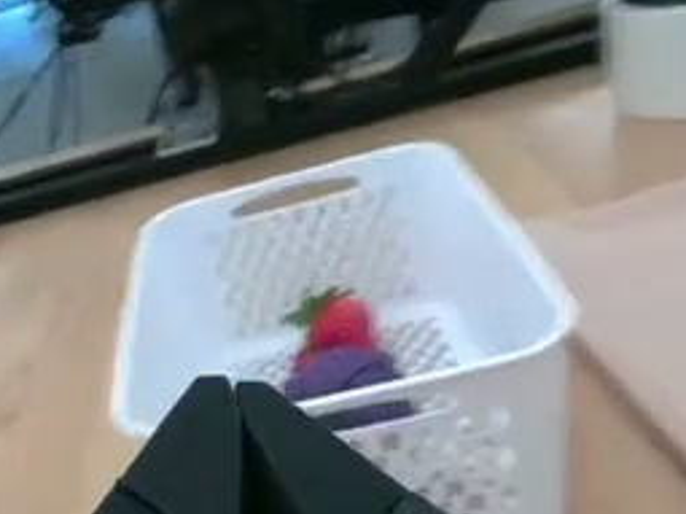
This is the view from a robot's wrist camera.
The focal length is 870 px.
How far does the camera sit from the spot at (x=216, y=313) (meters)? 0.436 meters
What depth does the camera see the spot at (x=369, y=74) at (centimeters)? 76.0 centimeters
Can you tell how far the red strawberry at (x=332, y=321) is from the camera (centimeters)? 40.5 centimeters
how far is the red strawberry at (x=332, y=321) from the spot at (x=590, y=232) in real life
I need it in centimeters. 15.3 centimeters
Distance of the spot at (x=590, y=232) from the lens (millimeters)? 476 millimeters
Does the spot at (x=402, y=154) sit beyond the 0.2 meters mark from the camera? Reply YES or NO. YES
